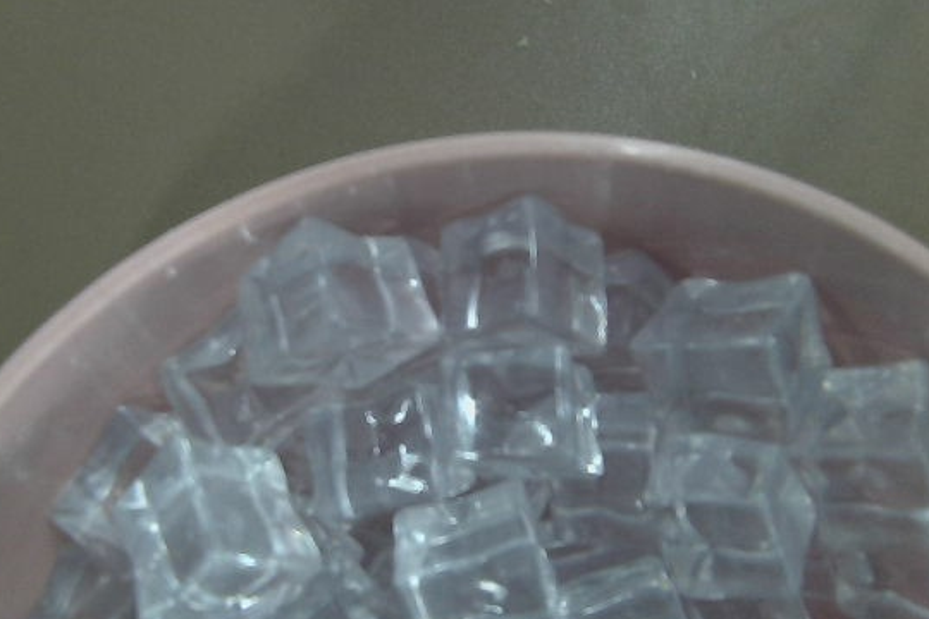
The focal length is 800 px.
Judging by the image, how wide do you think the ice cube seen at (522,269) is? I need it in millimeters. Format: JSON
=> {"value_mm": 27}
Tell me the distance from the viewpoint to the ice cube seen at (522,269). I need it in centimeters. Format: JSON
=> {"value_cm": 13.0}
